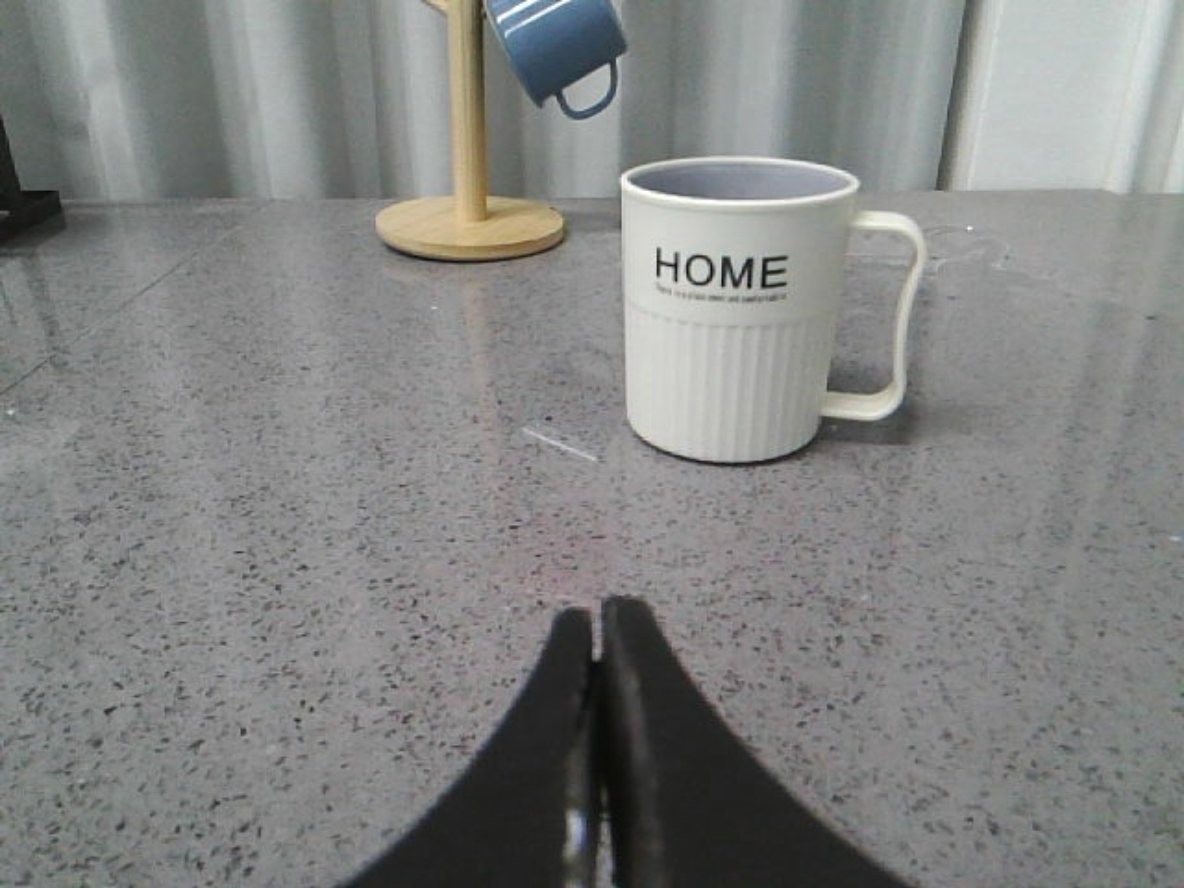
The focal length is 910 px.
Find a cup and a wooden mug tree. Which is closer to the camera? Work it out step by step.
Cup: at (742, 306), depth ≈ 30.3 cm
Wooden mug tree: at (468, 204), depth ≈ 60.7 cm
Comparison: 30.3 < 60.7
Closer: cup
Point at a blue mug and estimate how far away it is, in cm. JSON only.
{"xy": [555, 49], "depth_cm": 53.8}
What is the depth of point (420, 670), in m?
0.234
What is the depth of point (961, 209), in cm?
69.1
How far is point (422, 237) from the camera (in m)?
0.580
